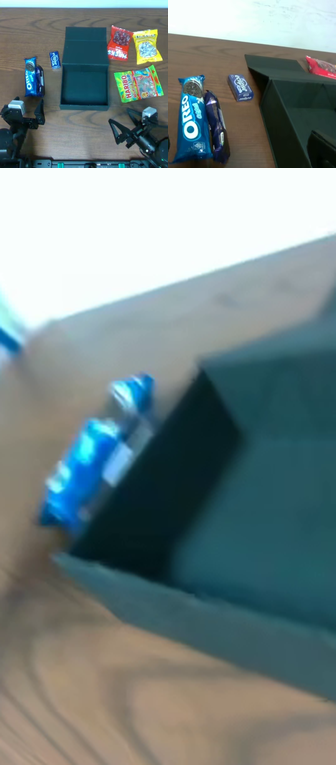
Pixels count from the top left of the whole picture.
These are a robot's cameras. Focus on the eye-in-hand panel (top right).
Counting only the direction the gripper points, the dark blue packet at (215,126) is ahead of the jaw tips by 5.0 inches.
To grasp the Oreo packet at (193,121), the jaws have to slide left.
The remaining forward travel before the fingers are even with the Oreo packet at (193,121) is 4.6 inches.
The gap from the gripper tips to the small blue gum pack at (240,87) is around 10.0 inches.
